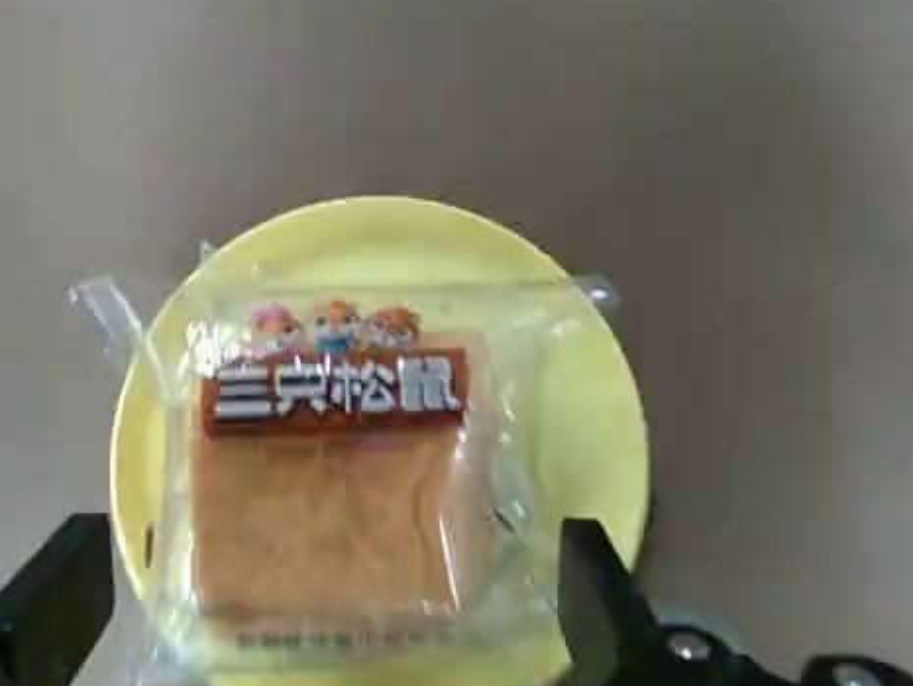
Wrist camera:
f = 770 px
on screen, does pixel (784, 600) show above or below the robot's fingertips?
Below.

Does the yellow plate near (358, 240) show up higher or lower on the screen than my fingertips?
Higher.

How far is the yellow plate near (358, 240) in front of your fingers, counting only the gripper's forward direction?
133 mm.

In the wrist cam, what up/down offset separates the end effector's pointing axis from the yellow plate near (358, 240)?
49 mm up.

